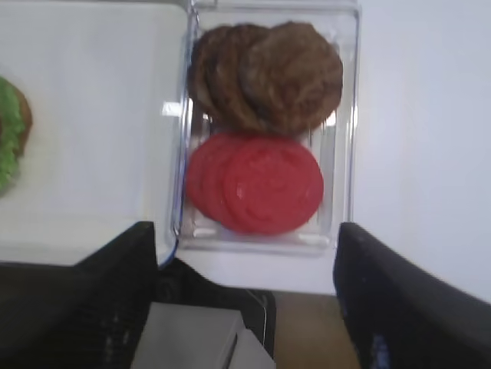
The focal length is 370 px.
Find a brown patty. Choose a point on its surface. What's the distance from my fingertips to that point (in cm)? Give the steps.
Where the fingertips would meet: at (246, 249), depth ≈ 12.2 cm
Brown patty: at (290, 71), depth ≈ 27.6 cm
Forward = object depth - fingertip depth = 27.6 - 12.2 = 15.4 cm
Right of the fingertips ≈ 3.2 cm
Down from the fingertips ≈ -10.0 cm
Total distance = √(forward² + right² + down²) = √(15.4² + 3.2² + (-10.0)²) = 18.6 cm
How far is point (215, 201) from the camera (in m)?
0.288
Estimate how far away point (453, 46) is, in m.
0.328
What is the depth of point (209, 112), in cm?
28.6
